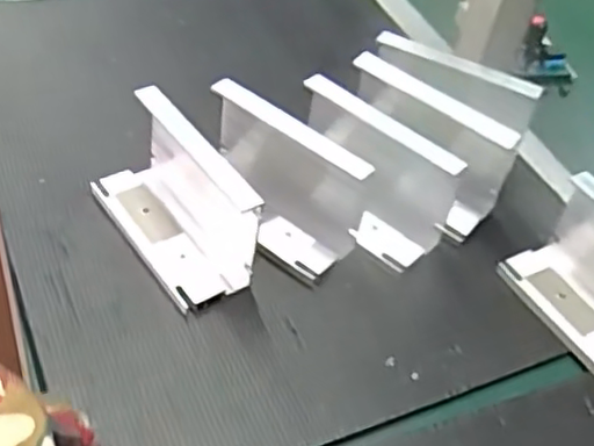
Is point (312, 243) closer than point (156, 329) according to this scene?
No

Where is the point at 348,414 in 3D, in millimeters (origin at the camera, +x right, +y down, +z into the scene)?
(30, 111, 438)

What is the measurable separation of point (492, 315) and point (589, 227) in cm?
11.1

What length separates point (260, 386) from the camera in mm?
449

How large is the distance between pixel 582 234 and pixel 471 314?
0.370 ft

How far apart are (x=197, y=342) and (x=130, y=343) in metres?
0.04

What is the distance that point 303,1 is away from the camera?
73.0 cm

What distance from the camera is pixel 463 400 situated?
45.5 cm

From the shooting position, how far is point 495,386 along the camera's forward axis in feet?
1.53

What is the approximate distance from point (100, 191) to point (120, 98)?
0.18 m

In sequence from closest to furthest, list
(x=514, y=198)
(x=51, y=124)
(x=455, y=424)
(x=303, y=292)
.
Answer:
(x=455, y=424)
(x=303, y=292)
(x=514, y=198)
(x=51, y=124)

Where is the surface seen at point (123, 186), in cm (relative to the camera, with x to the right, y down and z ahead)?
(-12.3, -2.6, 53.1)

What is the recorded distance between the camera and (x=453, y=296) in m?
0.51

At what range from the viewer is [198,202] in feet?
1.83

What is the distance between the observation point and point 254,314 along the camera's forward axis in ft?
1.58

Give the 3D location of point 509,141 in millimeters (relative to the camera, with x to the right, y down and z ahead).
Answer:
(141, -54, 503)

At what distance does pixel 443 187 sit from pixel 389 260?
3.01 inches

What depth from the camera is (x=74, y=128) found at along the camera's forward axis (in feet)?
2.18

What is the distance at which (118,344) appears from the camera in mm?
457

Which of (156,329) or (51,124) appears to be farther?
(51,124)

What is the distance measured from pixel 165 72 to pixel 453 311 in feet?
1.20

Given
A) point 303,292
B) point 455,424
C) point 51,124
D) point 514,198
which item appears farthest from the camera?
point 51,124

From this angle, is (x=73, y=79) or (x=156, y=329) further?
(x=73, y=79)
